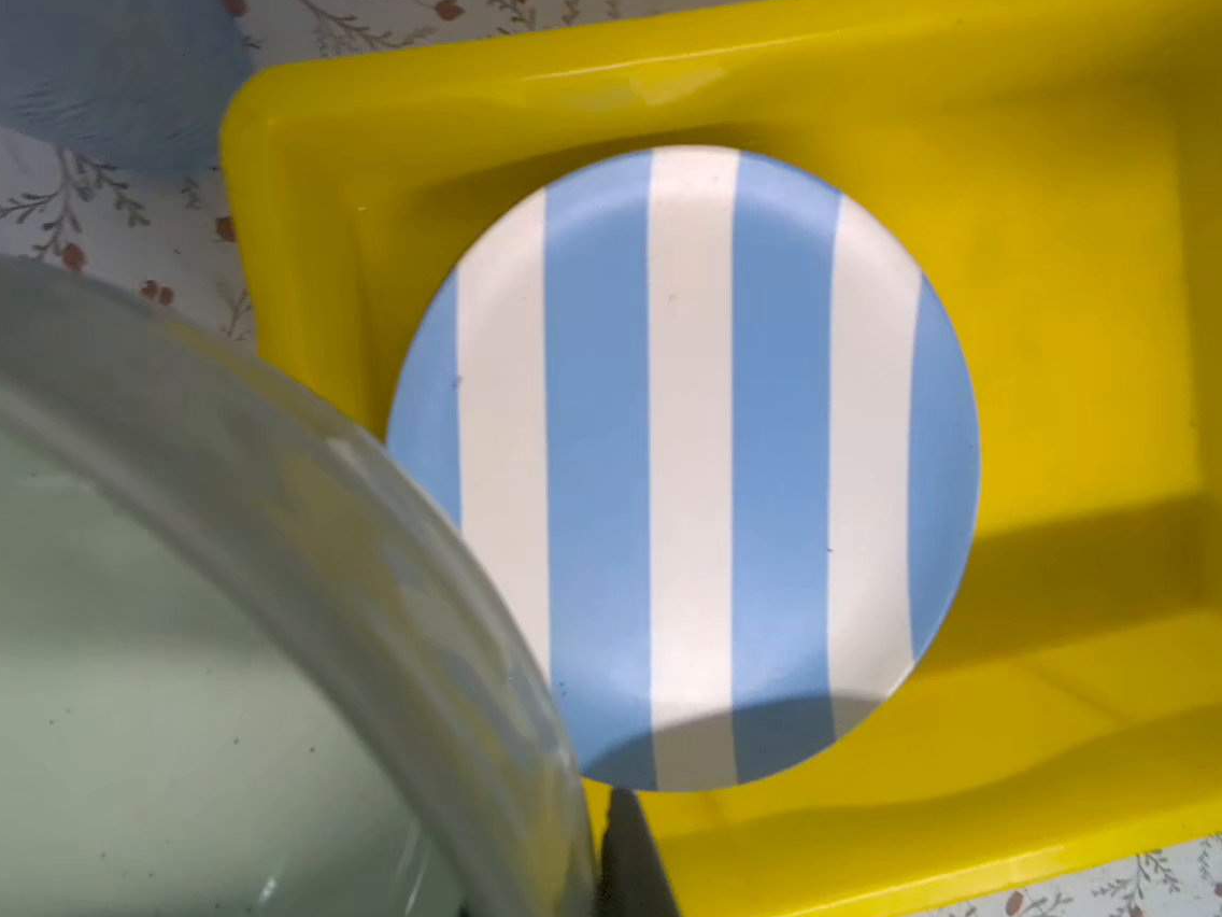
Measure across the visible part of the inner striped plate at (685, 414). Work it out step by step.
Real size ≈ 19.9 cm
Opposite edges: (549, 186), (869, 711)
Size in pixels = √((869 - 549)² + (711 - 186)²) = 615 px
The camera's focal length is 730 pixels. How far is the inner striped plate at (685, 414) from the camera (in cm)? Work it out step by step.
Distance = focal length × real size / size in pixels = 730 × 19.9 / 615 = 23.6 cm
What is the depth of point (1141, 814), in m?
0.216
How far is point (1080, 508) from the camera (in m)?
0.308
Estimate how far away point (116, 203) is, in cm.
26.5
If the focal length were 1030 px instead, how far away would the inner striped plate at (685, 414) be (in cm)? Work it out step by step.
Distance = focal length × real size / size in pixels = 1030 × 19.9 / 615 = 33.3 cm
